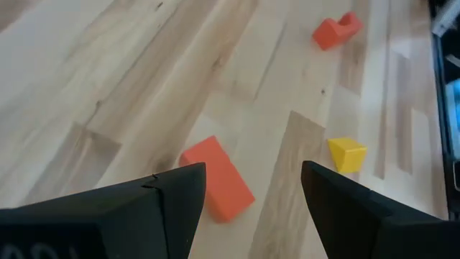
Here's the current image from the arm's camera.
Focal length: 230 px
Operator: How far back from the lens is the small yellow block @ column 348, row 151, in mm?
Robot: That's 245 millimetres.
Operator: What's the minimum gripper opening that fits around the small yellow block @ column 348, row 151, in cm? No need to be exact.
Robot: Best guess: 4 centimetres.
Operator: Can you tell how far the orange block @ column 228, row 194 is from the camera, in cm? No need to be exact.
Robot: It's roughly 17 centimetres from the lens.
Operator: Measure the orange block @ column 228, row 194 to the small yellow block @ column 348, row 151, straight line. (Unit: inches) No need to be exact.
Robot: Roughly 6 inches in a straight line.
